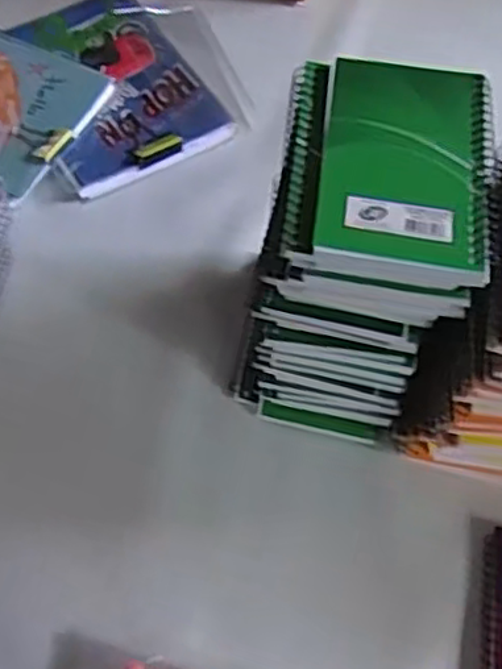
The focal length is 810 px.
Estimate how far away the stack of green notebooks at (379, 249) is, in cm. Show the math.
Edges: (418, 66), (345, 438)
Real span ≈ 23.4 cm
Span in the image = √((418 - 345)² + (438 - 66)²) = 379 px
Depth = focal length × real span / span in the image = 810 × 23.4 / 379 = 50.0 cm
